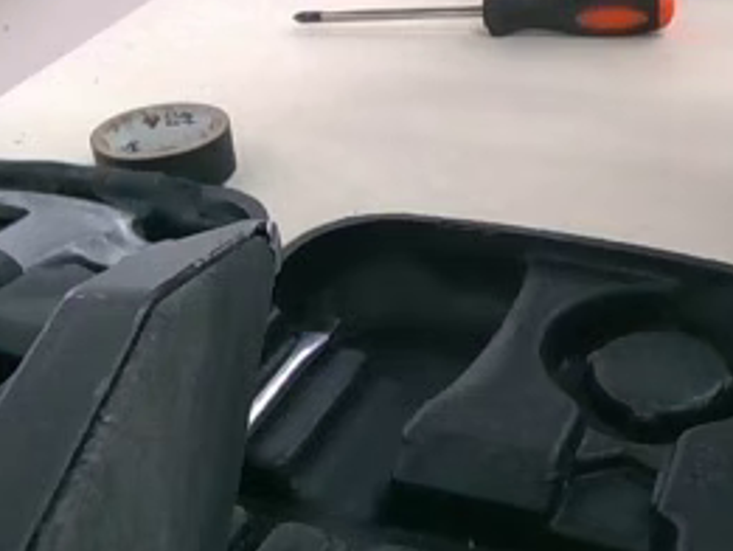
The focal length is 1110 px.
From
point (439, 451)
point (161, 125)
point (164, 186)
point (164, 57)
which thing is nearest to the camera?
point (439, 451)

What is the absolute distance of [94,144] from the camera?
0.422 meters

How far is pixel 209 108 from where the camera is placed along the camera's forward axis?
1.452 feet

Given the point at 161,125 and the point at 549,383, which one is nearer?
the point at 549,383

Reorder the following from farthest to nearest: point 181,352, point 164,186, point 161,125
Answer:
point 161,125
point 164,186
point 181,352

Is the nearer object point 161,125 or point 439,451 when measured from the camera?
point 439,451

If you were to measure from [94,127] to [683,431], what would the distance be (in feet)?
0.997

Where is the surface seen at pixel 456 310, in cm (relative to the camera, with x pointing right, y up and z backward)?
(2.5, -0.9, -30.0)

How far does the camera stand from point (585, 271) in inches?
11.45

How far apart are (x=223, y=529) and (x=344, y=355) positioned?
0.189m

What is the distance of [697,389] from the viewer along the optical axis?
10.00 inches

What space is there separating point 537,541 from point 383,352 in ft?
0.251

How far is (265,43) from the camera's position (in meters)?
0.545

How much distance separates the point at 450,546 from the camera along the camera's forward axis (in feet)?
0.766

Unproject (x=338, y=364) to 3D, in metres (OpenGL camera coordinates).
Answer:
(-0.006, -0.022, -0.281)

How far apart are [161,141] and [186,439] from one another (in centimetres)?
34.6

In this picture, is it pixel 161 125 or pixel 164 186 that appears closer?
pixel 164 186

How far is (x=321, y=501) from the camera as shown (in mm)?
244

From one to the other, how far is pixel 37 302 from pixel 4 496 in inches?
9.60

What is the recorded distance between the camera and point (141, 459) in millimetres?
77

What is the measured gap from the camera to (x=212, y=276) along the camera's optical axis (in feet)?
0.305

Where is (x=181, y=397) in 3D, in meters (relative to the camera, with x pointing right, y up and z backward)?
(-0.013, -0.009, -0.085)

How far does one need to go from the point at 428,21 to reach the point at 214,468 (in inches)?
19.20
